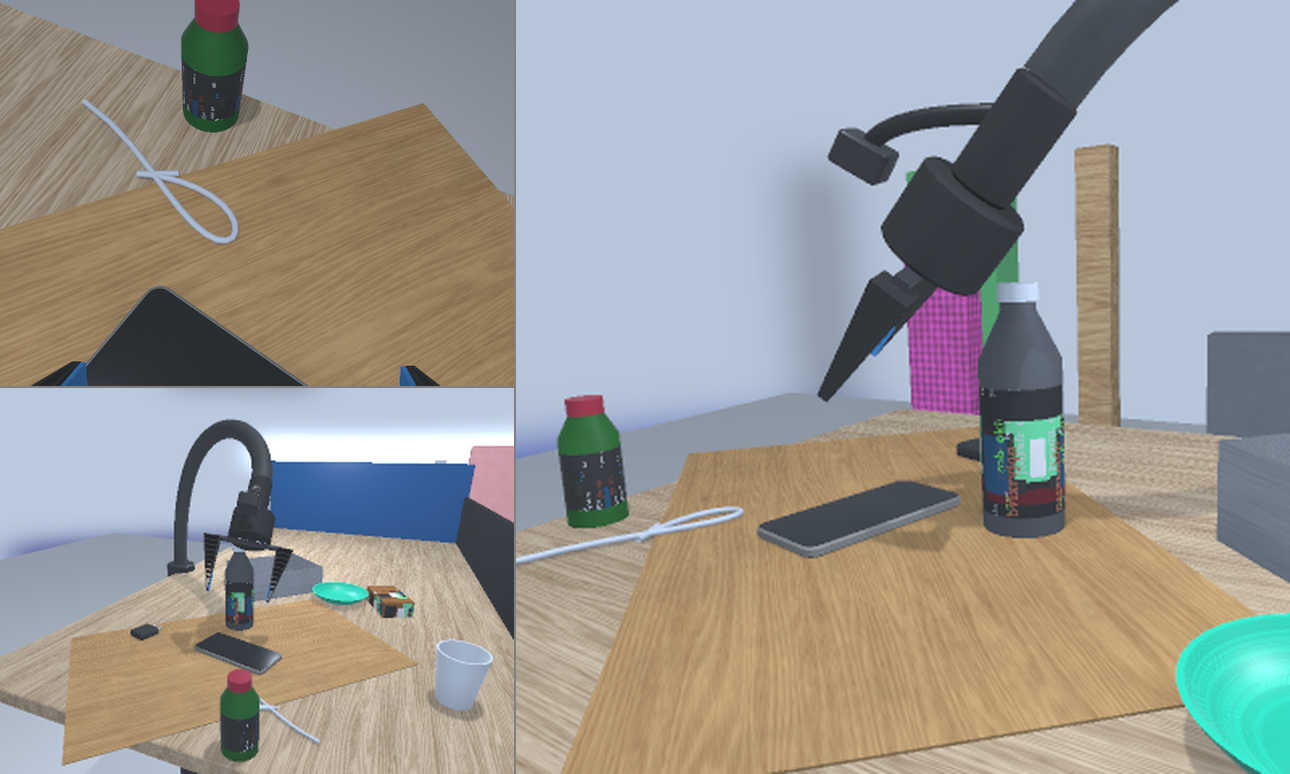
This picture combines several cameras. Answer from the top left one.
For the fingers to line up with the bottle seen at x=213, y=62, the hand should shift 3.3cm to the left.
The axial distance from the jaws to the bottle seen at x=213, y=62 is 16.4cm.
